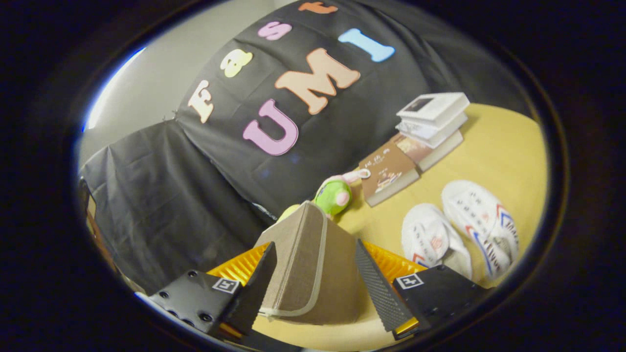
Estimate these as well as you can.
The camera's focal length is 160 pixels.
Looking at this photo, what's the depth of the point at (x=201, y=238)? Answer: 0.654 metres.
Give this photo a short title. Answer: Gripper facing a tabletop scene
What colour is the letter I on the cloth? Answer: Light blue
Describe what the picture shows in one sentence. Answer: A two-fingered gripper is around a beige fabric object on a yellow surface, with white shoes, a green and pink toy and some stacked items nearby, in front of a black cloth with colourful letters spelling "Fast UMI".
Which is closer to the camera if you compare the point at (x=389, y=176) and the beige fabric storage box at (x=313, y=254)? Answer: The beige fabric storage box.
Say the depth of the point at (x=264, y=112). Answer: 0.808 metres.
